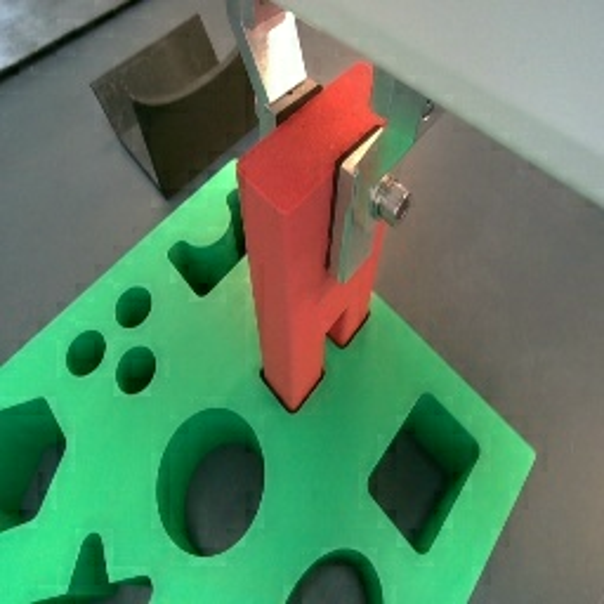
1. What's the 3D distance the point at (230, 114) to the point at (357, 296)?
Just about 20.2 centimeters.
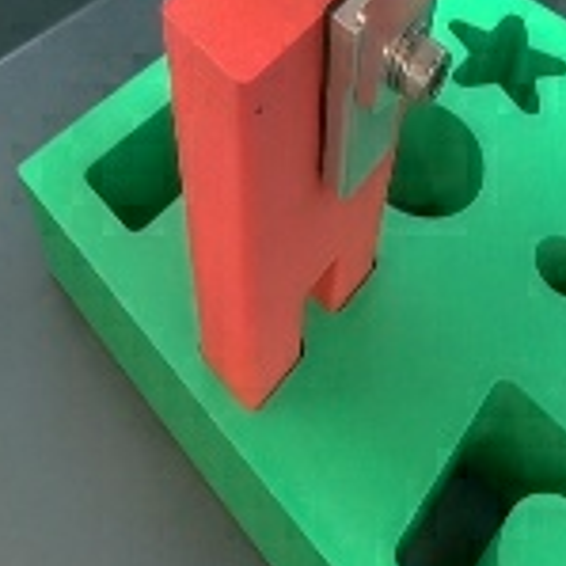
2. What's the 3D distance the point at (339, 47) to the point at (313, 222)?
Just about 4.4 centimeters.
